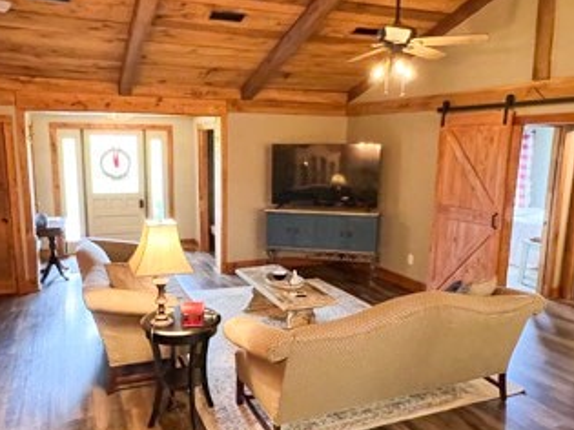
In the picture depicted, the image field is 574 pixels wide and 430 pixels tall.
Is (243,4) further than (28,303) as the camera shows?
No

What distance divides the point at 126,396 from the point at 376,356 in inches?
75.3

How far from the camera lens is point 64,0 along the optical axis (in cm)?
406

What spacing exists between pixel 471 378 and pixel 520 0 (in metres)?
3.57

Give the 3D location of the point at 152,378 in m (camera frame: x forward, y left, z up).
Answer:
(3.65, 1.07, -1.28)

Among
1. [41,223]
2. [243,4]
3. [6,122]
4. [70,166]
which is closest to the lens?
[243,4]

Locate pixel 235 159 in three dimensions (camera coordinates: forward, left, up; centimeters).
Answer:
(675, 75, 79)

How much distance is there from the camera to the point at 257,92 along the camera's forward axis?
6.45 meters

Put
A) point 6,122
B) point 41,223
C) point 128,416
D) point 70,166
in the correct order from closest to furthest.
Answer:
point 128,416 < point 6,122 < point 41,223 < point 70,166

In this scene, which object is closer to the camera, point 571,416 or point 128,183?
point 571,416

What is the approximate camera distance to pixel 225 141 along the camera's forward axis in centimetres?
662

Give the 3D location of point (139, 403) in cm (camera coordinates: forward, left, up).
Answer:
(337, 108, -137)

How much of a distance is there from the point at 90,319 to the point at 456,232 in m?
4.19

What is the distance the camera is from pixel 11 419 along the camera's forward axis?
10.1 feet

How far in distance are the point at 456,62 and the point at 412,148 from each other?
1.17m

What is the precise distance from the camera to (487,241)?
5145 mm

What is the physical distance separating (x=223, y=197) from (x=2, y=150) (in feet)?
9.19

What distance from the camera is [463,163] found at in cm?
541

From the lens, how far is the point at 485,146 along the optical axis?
513cm

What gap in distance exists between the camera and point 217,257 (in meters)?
6.97

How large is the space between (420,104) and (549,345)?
3062mm

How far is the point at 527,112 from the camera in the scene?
15.4 feet

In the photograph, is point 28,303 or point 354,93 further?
point 354,93
